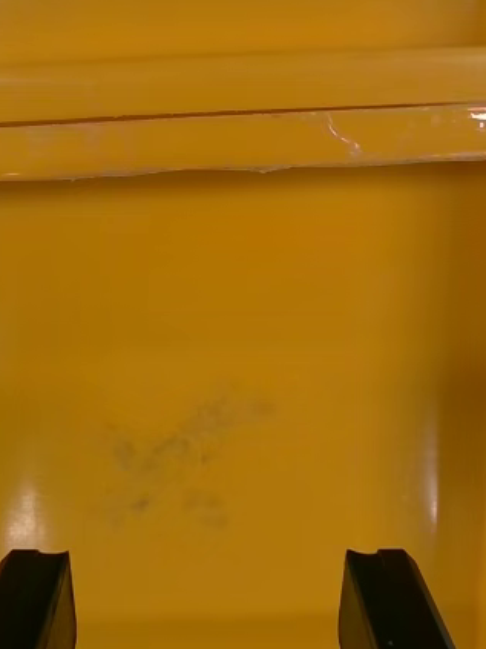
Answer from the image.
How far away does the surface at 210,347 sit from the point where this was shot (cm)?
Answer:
26.4 cm
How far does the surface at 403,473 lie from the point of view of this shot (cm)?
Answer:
29.1 cm
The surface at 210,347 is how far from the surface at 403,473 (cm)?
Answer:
11.0 cm
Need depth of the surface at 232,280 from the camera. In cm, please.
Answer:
25.4 cm
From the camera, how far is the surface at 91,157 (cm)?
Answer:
17.1 cm
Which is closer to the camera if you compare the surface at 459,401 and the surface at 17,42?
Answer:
the surface at 17,42
